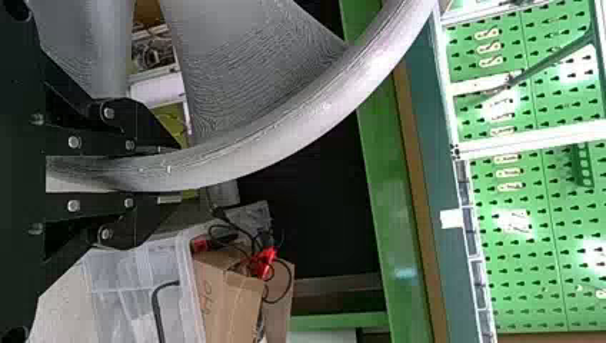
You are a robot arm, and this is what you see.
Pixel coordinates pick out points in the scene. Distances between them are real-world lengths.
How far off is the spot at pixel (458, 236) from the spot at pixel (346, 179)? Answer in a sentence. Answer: It's about 91.7 cm.
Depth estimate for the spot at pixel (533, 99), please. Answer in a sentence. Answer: Its depth is about 107.2 cm.
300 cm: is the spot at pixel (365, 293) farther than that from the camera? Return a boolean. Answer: false
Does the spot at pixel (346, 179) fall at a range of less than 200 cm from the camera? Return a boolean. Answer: true
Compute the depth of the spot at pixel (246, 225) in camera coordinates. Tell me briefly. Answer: Close to 110.1 cm.
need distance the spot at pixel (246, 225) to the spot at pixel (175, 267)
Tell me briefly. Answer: Approximately 38.7 cm.
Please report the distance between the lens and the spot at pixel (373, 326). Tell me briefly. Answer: 111.0 cm, roughly.
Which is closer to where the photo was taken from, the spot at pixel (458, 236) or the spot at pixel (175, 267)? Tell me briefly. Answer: Should be the spot at pixel (458, 236).
